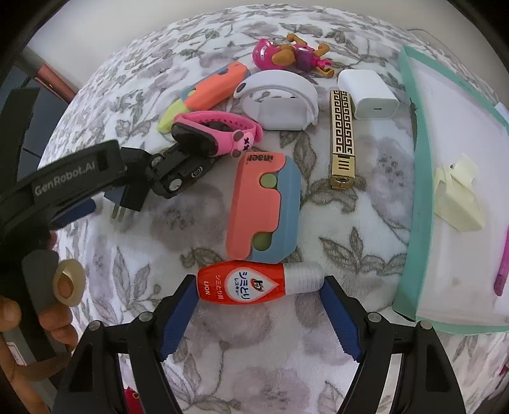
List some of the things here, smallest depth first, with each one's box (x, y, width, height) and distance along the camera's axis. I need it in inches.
1. white power adapter: [338, 69, 61, 50], 4.3 in
2. gold lighter: [330, 90, 25, 99], 4.4 in
3. orange and blue toy: [226, 152, 75, 112], 4.5 in
4. pink wristband: [172, 111, 91, 46], 4.9 in
5. black plastic part: [145, 144, 78, 55], 5.0 in
6. white plastic watch band: [234, 69, 84, 61], 5.3 in
7. orange and blue toy: [157, 61, 94, 72], 5.8 in

